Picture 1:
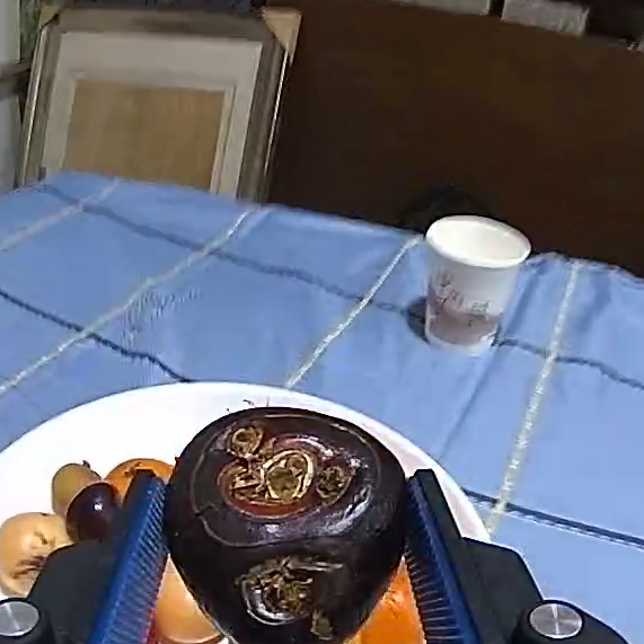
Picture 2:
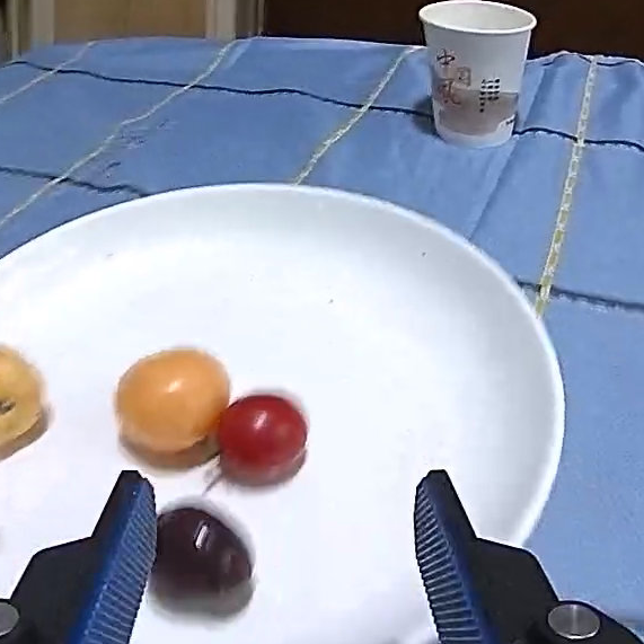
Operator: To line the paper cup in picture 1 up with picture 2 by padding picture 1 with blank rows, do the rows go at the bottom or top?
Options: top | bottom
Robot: bottom
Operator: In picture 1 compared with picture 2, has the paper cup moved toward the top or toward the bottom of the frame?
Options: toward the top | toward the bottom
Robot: toward the bottom
